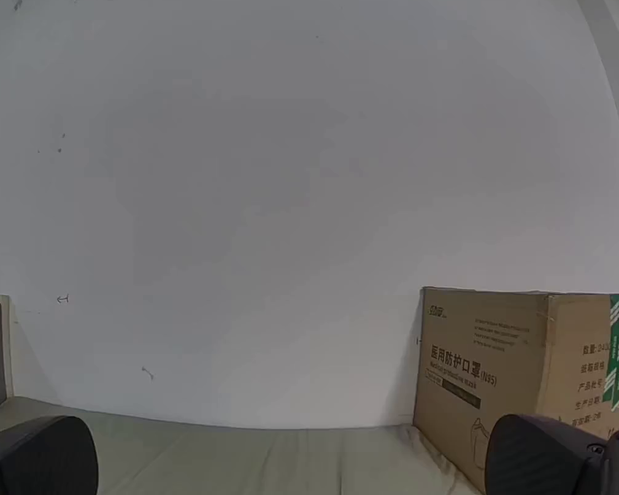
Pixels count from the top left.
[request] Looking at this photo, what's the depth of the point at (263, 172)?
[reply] 112.9 cm
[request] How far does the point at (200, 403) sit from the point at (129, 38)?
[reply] 141.0 cm
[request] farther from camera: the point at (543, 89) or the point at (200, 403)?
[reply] the point at (543, 89)
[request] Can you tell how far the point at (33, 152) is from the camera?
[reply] 103.3 cm
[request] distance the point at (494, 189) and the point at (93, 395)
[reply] 165.8 cm
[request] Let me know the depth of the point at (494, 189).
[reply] 121.9 cm
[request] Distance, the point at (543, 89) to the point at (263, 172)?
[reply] 134.9 cm
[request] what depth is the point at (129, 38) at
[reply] 111.5 cm
